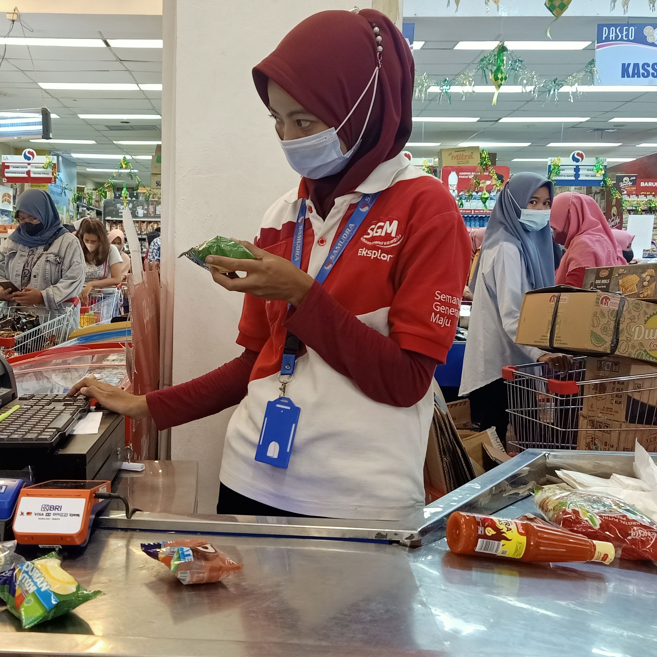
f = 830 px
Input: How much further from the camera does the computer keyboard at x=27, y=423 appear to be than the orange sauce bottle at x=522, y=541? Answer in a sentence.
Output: The computer keyboard at x=27, y=423 sits deeper in the scene than the orange sauce bottle at x=522, y=541, by 22 centimetres.
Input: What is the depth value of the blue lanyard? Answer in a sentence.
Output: From the viewpoint of this photo, the blue lanyard is 142 centimetres away.
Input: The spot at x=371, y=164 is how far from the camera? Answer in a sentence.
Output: In this image, the depth of the spot at x=371, y=164 is roughly 142 centimetres.
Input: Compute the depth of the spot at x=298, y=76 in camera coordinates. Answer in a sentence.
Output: The z-distance from the camera to the spot at x=298, y=76 is 135 centimetres.
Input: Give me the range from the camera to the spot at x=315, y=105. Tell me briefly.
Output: The depth of the spot at x=315, y=105 is 136 centimetres.
